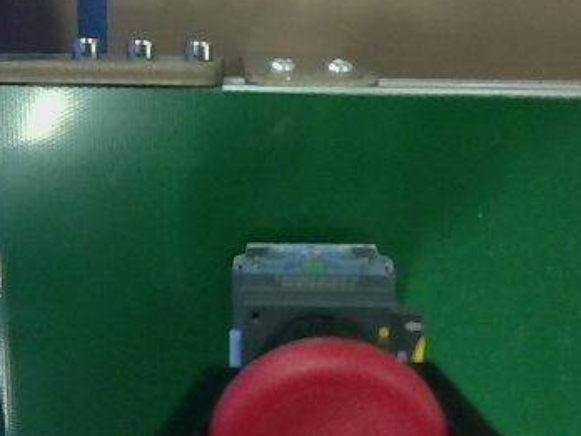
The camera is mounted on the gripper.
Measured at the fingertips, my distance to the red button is 0.04 m.
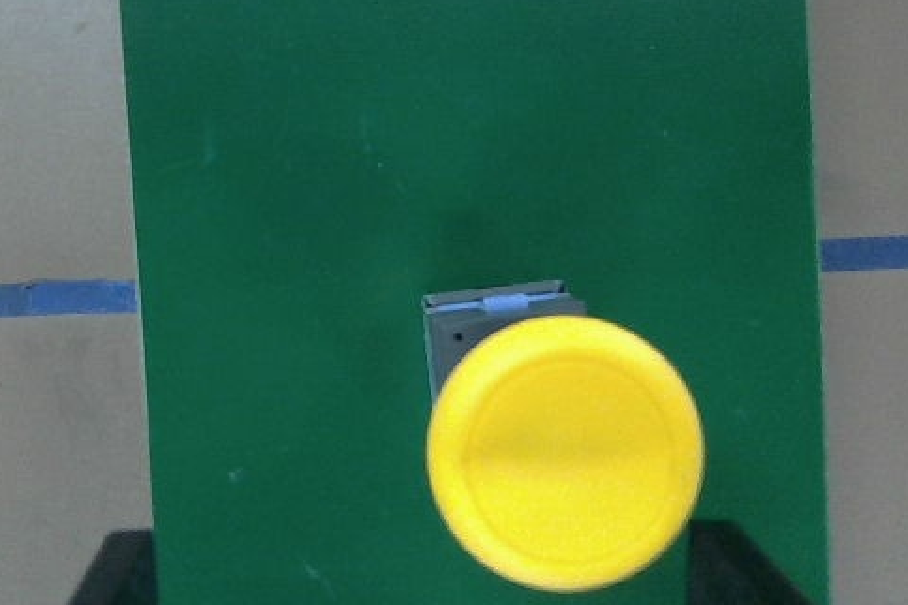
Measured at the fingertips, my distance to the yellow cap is 0.04 m.
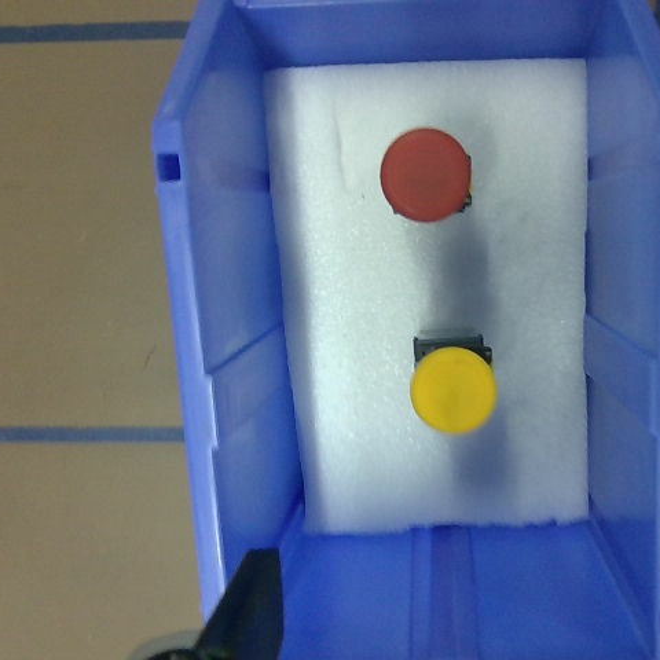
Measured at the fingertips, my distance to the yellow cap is 0.12 m.
